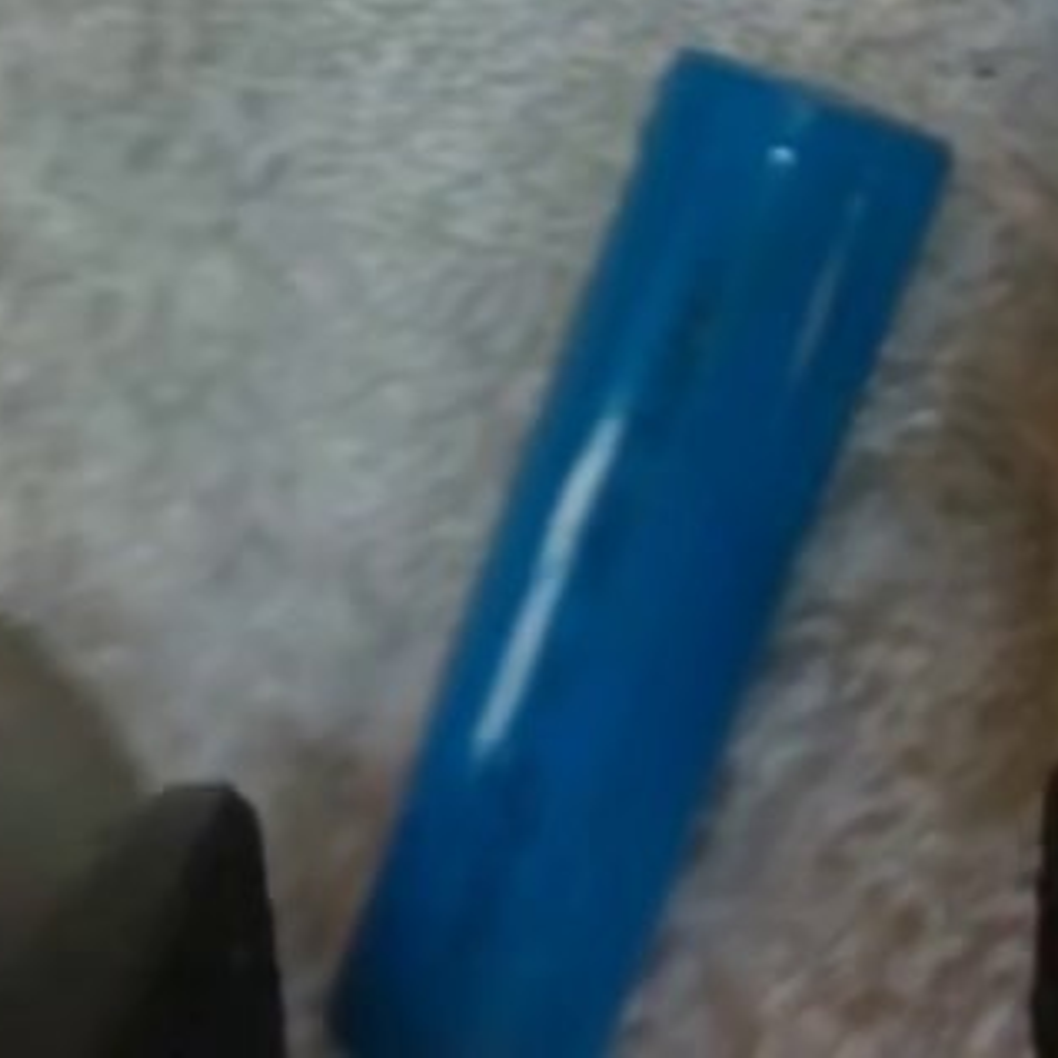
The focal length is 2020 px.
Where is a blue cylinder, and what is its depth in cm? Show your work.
Position in the image: (770, 227)
Edge pixels: (497, 540), (764, 641)
Size in the image = √((764 - 497)² + (641 - 540)²) = 285 px
Physical size ≈ 1.7 cm
Depth = focal length · physical size / size in the image = 2020 · 1.7 / 285 = 12.0 cm
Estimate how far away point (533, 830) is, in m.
0.119
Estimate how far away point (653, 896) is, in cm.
12.3
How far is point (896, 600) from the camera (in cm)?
13.0
